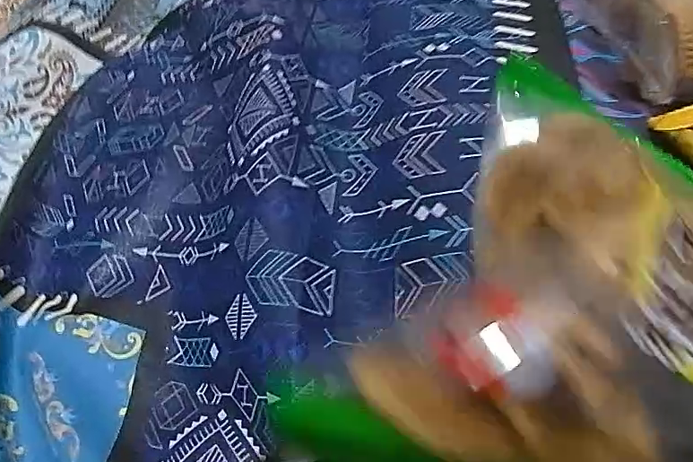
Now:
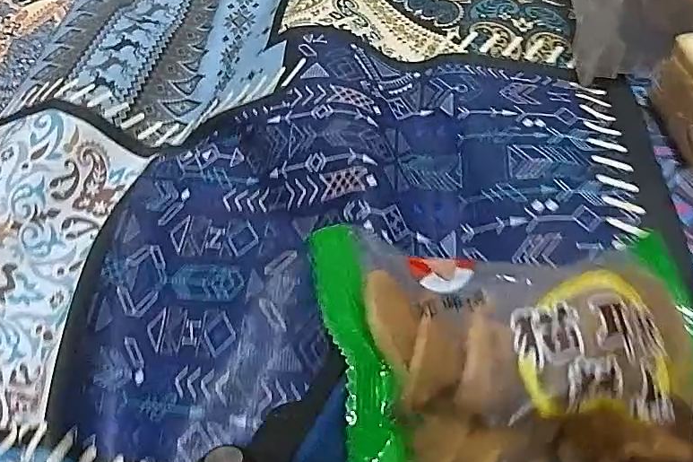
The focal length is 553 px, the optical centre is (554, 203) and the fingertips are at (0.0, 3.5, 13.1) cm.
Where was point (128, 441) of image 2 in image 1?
[51, 280]
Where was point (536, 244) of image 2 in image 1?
[421, 77]
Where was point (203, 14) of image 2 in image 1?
out of view
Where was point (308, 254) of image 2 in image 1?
[221, 106]
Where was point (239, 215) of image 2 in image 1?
[172, 85]
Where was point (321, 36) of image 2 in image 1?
out of view
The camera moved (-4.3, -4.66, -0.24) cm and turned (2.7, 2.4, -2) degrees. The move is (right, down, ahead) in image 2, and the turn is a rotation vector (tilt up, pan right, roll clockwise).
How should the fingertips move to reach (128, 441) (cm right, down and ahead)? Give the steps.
In image 1: (51, 280)
Lens distortion: too large to triangulate
Depth: about 11.6 cm
Right of the camera: about -12.7 cm
Down from the camera: about 7.1 cm
Offset = (right, down, depth) - fingertips = (-12.7, 7.1, 11.6) - (0.0, 3.5, 13.1) = (-12.7, 3.6, -1.5) cm
Would the fingertips close on that exact spot? no
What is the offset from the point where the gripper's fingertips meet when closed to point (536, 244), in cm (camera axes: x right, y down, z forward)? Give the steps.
In image 1: (421, 77)
Lens distortion: small
Without the rotation = (421, 77) rotated by (-2.7, -2.4, 2) degrees = (402, 98)
Shift in y = 98 - 244 = -146 px
Pixels from centre = 98 - 203 = -105 px
Depth = (focal length * move down - pixels from centre * move ahead) / shift = (553 * (-4.66) - (-105) * (-0.24)) / (-146) = (-2576.98 - 25.2) / (-146) = -2602.18 / (-146) = 17.8 cm
Right of the camera = (x - centre x) * depth / focal length = (536 - 554) * 17.8 / 553 = -0.6 cm
Down from the camera = (y - centre y) * depth / focal length = (244 - 203) * 17.8 / 553 = 1.3 cm
Offset = (right, down, depth) - fingertips = (-0.6, 1.3, 17.8) - (0.0, 3.5, 13.1) = (-0.6, -2.2, 4.7) cm
Would the fingertips close on that exact spot? no
